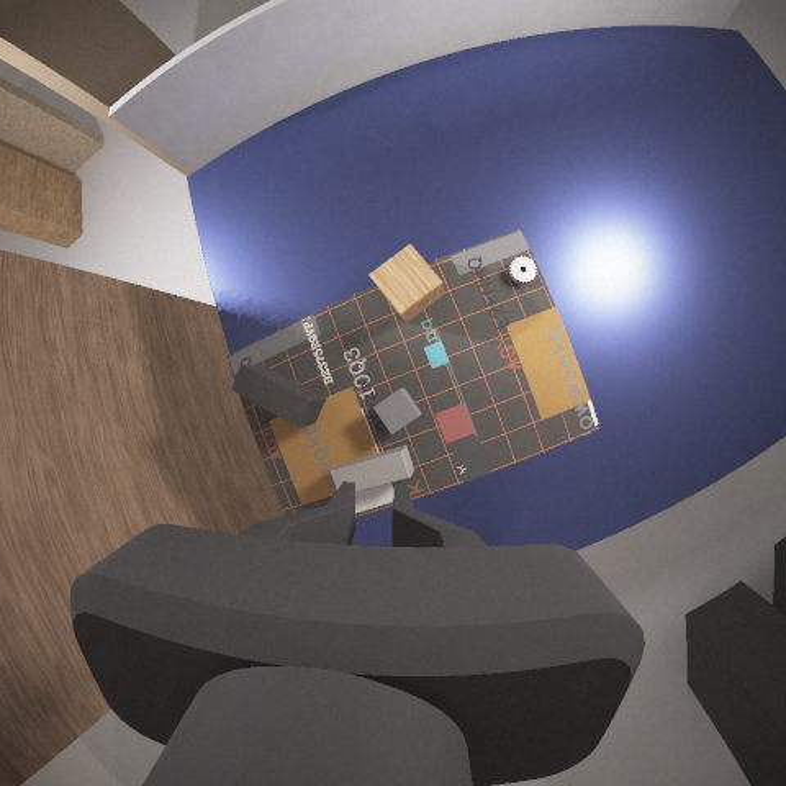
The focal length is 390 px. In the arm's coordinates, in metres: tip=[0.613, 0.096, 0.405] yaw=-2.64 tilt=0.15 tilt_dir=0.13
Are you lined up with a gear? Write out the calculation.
Gear: at (523, 266)
Where the gripper would land: (430, 421)
Offset right in the image ≈ 0.105 m
Offset up in the image ≈ 0.183 m
Image right, in the arm's axes = (cos(yaw), sin(yaw)) = (cos(-2.64), sin(-2.64)) = (-0.877, -0.481)
Image up, in the arm's axes = (-sin(yaw), cos(yaw)) = (0.481, -0.877)
Move = offset right × image right + offset up × image up = 0.105 × (-0.877, -0.481) + 0.183 × (0.481, -0.877) = (-0.004, -0.211) m
Target = tip + move = (0.613, 0.096) + (-0.004, -0.211) = (0.609, -0.115) m
Distance to move = √((-0.004)² + (-0.211)²) = 0.211 m
Lined up (within 0.02 m)? 0.211 ≥ 0.02, so no
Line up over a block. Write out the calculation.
Block: at (397, 410)
Where the gripper would land: (430, 421)
Offset right in the image ≈ -0.034 m
Offset up in the image ≈ 0.014 m
Image right, in the arm's axes = (cos(yaw), sin(yaw)) = (cos(-2.64), sin(-2.64)) = (-0.877, -0.481)
Image up, in the arm's axes = (-sin(yaw), cos(yaw)) = (0.481, -0.877)
Move = offset right × image right + offset up × image up = -0.034 × (-0.877, -0.481) + 0.014 × (0.481, -0.877) = (0.037, 0.004) m
Target = tip + move = (0.613, 0.096) + (0.037, 0.004) = (0.650, 0.100) m
Distance to move = √(0.037² + 0.004²) = 0.037 m
Lined up before the move (within 0.02 m)? 0.037 ≥ 0.02, so no
